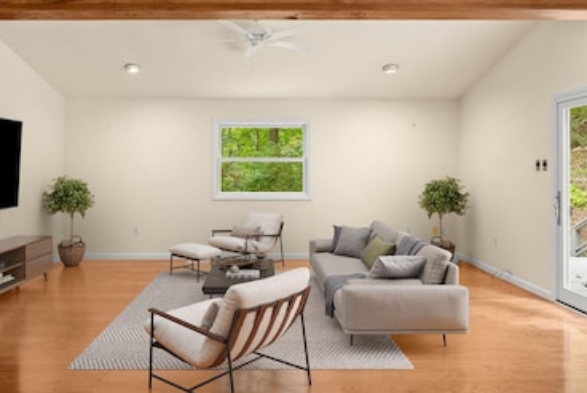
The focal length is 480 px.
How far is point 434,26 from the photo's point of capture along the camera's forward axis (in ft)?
17.3

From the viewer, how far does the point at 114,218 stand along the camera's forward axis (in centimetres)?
724

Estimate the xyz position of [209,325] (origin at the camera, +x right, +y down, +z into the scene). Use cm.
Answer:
(-49, 74, 277)

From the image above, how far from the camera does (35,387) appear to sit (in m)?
2.99

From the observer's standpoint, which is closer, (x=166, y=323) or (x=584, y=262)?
(x=166, y=323)

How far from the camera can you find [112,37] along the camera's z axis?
5415 mm

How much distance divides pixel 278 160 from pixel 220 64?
1.92 m

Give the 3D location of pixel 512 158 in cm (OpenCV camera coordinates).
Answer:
(265, -47, 593)

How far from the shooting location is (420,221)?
24.9 ft

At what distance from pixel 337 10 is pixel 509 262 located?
183 inches

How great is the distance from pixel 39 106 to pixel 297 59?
141 inches

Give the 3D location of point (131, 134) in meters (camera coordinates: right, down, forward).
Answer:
(-2.52, -0.96, 7.20)

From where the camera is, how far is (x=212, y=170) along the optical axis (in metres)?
7.36

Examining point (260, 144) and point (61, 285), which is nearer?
point (61, 285)

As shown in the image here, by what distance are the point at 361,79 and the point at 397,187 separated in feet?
6.11

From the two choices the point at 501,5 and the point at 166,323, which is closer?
the point at 501,5

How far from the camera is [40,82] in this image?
6.37 metres

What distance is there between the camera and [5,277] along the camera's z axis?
15.7ft

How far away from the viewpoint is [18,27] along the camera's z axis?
5.15 metres

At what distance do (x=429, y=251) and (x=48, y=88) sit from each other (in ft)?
18.6

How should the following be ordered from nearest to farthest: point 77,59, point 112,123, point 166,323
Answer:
point 166,323 → point 77,59 → point 112,123

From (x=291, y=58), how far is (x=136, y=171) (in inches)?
119

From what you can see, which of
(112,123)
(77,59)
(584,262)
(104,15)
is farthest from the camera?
(112,123)
